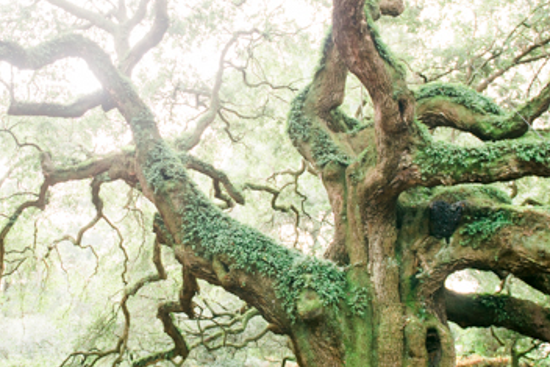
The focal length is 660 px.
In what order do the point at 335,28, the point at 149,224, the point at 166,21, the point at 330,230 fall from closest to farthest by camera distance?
the point at 335,28 → the point at 166,21 → the point at 149,224 → the point at 330,230

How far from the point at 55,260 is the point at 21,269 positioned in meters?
0.81

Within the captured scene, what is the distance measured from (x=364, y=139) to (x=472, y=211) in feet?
5.74

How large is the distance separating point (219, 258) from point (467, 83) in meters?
4.66

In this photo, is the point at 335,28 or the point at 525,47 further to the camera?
the point at 525,47

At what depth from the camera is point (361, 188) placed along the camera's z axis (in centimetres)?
831

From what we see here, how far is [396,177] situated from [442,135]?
6614 millimetres

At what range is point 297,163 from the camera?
42.5 feet

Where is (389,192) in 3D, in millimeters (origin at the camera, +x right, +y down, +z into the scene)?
(1313, 94, 8130)

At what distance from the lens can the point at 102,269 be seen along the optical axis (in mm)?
13344

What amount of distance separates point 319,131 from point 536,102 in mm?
2612

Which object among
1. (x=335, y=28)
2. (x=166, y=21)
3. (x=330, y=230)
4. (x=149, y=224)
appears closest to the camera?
(x=335, y=28)

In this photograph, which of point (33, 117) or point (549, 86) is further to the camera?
point (33, 117)

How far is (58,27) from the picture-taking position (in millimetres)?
10494

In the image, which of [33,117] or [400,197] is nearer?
[400,197]

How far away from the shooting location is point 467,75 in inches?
411

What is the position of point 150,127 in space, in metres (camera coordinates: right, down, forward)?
(-1.76, -0.80, 9.17)

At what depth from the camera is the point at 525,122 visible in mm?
7986

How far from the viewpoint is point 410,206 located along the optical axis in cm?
870

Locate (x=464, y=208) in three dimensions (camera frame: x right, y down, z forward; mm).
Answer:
(2272, 284, 8605)

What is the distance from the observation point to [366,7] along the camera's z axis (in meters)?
8.36

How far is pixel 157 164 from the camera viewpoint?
29.4 feet

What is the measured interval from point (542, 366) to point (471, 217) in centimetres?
739
